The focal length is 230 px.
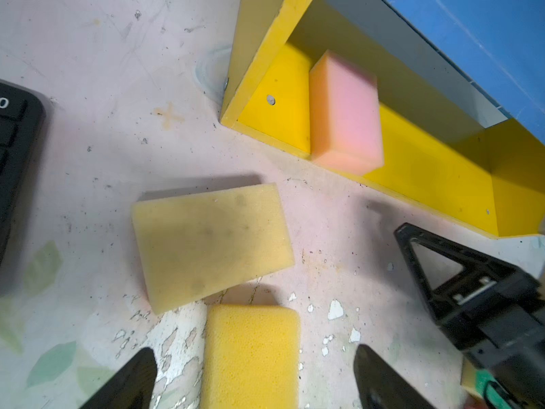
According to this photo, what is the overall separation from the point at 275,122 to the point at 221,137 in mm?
54

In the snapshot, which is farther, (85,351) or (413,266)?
(413,266)

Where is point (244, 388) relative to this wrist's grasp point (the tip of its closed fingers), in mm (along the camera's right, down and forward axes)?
(-10, 59, 57)

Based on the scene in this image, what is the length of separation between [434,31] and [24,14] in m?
0.254

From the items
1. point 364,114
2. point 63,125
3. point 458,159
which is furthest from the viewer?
point 458,159

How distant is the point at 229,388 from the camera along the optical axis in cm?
14.2

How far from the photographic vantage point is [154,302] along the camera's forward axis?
0.136 m

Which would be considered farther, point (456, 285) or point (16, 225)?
point (456, 285)

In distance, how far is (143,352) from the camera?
85 mm

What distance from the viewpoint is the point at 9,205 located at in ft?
0.370

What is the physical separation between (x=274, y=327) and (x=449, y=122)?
43.0cm

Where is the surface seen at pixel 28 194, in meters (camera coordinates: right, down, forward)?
(-0.154, -0.006, 0.132)

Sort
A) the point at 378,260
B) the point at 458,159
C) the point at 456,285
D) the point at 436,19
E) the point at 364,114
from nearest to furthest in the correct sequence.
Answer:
the point at 436,19, the point at 456,285, the point at 364,114, the point at 378,260, the point at 458,159

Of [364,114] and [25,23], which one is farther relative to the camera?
[364,114]

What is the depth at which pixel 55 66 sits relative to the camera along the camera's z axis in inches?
6.15

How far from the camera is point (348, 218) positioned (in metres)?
0.269

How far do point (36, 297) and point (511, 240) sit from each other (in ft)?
2.283

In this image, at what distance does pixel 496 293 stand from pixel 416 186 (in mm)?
177

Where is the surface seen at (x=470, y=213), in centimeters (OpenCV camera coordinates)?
(30.8, 1.5, 38.9)

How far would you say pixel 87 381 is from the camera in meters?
0.125

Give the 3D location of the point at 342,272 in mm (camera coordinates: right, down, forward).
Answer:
(73, 69, 247)

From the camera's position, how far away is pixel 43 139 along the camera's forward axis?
143 millimetres

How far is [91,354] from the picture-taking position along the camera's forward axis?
13.0 cm

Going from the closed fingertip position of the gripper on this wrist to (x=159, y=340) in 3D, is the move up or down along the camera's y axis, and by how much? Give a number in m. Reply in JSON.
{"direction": "down", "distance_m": 0.032}

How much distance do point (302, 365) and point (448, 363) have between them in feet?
0.772

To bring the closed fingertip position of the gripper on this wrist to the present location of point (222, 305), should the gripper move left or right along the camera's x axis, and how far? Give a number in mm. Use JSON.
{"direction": "left", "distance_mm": 28}

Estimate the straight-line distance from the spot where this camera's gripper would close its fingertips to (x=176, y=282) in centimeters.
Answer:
7.9
